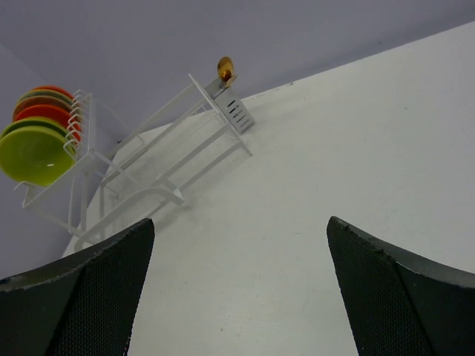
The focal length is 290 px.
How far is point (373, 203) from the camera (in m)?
0.450
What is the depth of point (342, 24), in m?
0.616
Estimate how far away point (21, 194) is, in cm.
79.8
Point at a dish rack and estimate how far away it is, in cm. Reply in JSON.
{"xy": [124, 183], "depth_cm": 85.8}
